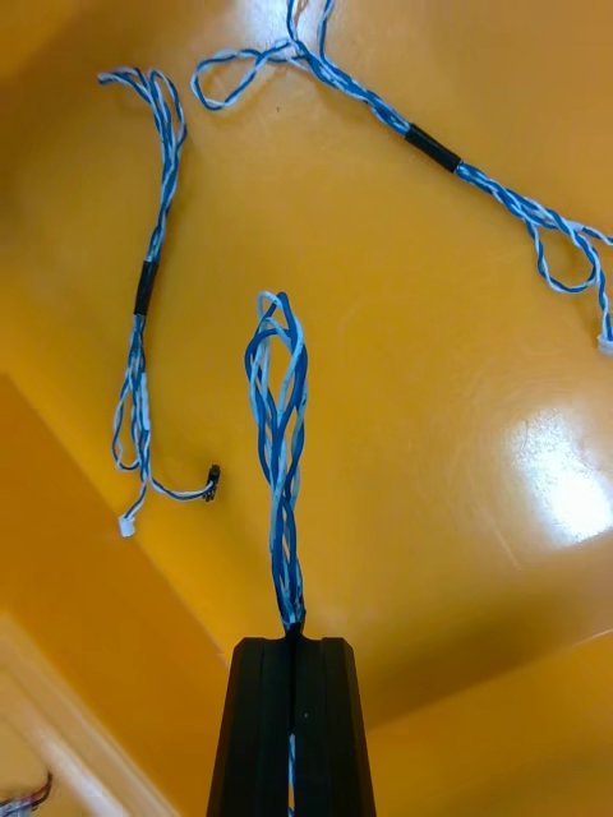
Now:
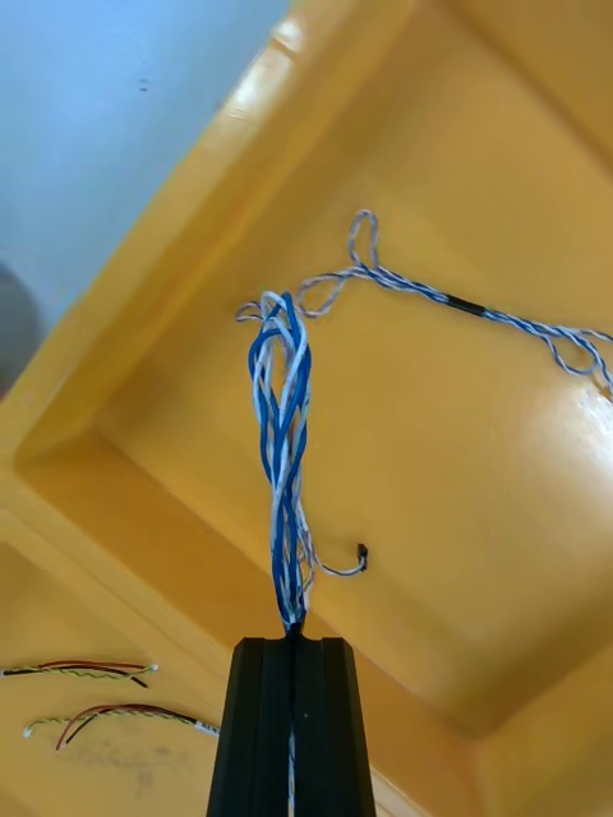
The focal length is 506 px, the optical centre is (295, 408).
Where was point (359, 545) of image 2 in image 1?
[213, 467]
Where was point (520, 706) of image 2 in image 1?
[372, 722]
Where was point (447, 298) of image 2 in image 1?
[409, 127]
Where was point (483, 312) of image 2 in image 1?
[455, 164]
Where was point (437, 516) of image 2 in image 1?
[324, 449]
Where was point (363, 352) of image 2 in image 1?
[273, 184]
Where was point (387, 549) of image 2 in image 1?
[248, 479]
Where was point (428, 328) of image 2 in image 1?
[372, 169]
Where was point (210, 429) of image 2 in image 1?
[41, 249]
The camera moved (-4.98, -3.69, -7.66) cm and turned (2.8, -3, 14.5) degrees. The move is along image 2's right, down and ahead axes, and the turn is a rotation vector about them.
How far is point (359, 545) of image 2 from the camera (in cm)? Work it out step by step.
Match in image 1: (213, 467)
Lens distortion: small
Corrected for the turn = (213, 467) rotated by (-2.8, 3, -14.5) degrees = (260, 507)
Disparity in x = 260 - 359 = -99 px
Pixels from centre = 260 - 295 = -35 px
Depth = (focal length · move right - pixels from centre · move ahead) / disparity = (506 · (-4.98) - (-35) · (-7.66)) / (-99) = (-2519.88 - 268.1) / (-99) = -2787.98 / (-99) = 28.2 cm
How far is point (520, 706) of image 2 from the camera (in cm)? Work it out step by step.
Match in image 1: (372, 722)
Lens distortion: small
Corrected for the turn = (372, 722) rotated by (-2.8, 3, -14.5) degrees = (485, 727)
Disparity in x = 485 - 520 = -35 px
Pixels from centre = 485 - 295 = 190 px
Depth = (focal length · move right - pixels from centre · move ahead) / disparity = (506 · (-4.98) - 190 · (-7.66)) / (-35) = (-2519.88 - (-1455.4)) / (-35) = -1064.48 / (-35) = 30.4 cm
